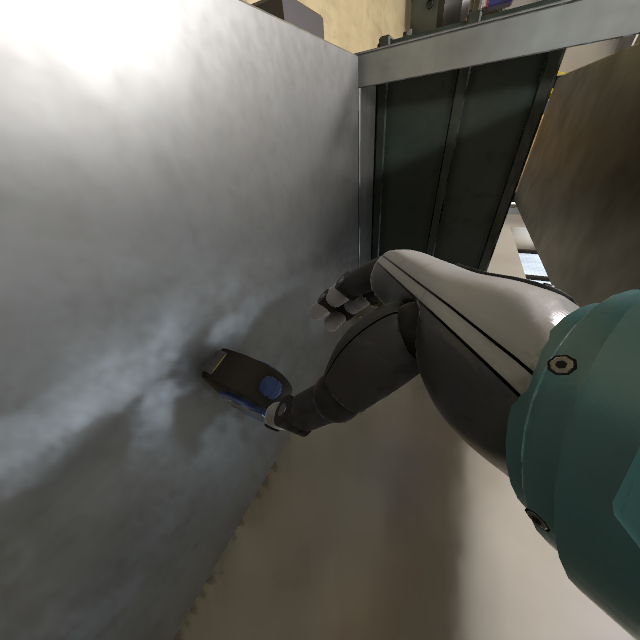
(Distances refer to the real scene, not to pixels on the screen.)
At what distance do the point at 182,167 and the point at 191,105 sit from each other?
40 mm

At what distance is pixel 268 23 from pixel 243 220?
0.519 feet

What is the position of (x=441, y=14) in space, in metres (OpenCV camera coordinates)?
(1.243, -3.125, 2.466)

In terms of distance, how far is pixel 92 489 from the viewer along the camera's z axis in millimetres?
151

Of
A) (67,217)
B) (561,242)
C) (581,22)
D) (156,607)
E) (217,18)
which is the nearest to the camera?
(67,217)

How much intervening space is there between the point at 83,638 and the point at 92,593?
32mm

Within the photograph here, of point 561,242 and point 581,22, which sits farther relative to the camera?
point 561,242

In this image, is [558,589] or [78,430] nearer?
[78,430]

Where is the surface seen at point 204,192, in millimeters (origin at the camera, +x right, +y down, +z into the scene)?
(-85, -94, 178)

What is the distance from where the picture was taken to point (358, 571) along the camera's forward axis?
1.214 feet

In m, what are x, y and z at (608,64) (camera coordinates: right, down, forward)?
(0.738, -0.654, 0.617)

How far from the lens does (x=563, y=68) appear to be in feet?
9.701

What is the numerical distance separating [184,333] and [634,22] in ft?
1.759

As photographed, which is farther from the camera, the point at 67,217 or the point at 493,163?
the point at 493,163

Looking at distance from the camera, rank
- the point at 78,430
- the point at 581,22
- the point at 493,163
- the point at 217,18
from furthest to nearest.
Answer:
the point at 493,163 > the point at 581,22 > the point at 217,18 > the point at 78,430

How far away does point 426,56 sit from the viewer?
0.323 meters

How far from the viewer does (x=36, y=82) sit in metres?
0.101

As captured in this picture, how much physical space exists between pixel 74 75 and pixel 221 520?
0.381m

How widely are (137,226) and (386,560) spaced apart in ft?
1.752

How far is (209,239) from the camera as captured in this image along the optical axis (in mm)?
190

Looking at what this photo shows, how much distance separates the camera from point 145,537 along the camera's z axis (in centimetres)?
19.2

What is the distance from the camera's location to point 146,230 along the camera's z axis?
0.489ft

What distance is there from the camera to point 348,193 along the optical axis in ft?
1.365
